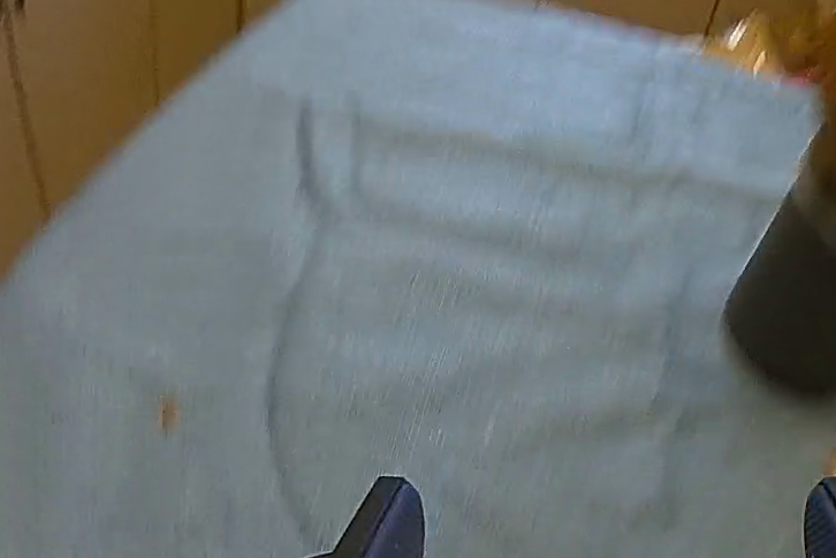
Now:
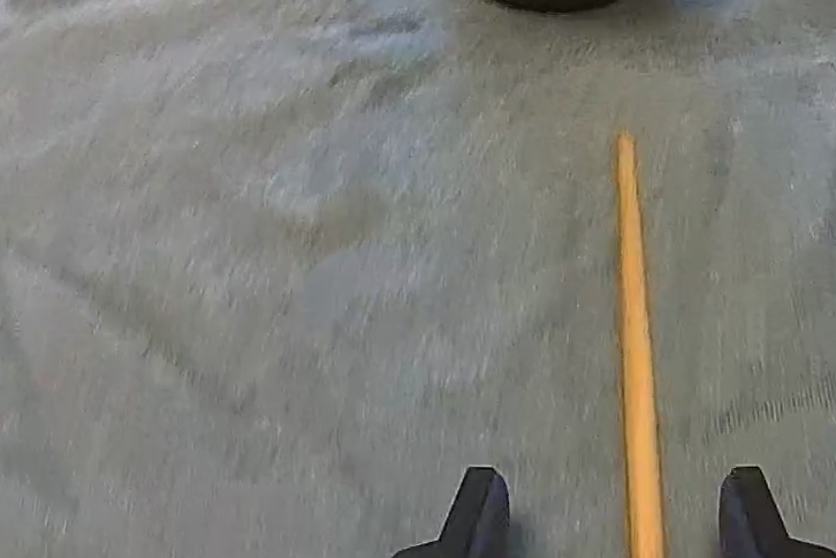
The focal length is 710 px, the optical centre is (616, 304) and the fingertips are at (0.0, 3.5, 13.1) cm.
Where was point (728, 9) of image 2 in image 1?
out of view
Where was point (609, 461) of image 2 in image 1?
out of view
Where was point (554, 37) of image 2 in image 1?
[794, 410]
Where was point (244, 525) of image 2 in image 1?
out of view
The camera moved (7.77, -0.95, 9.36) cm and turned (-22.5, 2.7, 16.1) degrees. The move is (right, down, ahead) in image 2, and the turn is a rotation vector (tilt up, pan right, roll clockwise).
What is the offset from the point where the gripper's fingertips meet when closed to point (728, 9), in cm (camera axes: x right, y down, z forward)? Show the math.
Same point in image 1: out of view, so can't triangulate
Depth ≈ 22.7 cm
Right of the camera ≈ 3.8 cm
Down from the camera ≈ -10.1 cm
Offset = (right, down, depth) − fingertips = (3.8, -10.1, 22.7) − (0.0, 3.5, 13.1) = (3.8, -13.6, 9.6) cm
Between the fingers? no
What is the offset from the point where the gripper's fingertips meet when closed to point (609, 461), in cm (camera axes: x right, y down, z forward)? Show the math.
Same point in image 1: out of view, so can't triangulate
Depth ≈ 15.3 cm
Right of the camera = (x − centre x) × depth ÷ focal length = (609 − 616) × 15.3 ÷ 710 = -0.2 cm
Down from the camera = (y − centre y) × depth ÷ focal length = (461 − 304) × 15.3 ÷ 710 = 3.4 cm
Offset = (right, down, depth) − fingertips = (-0.2, 3.4, 15.3) − (0.0, 3.5, 13.1) = (-0.2, -0.1, 2.2) cm
Between the fingers? no
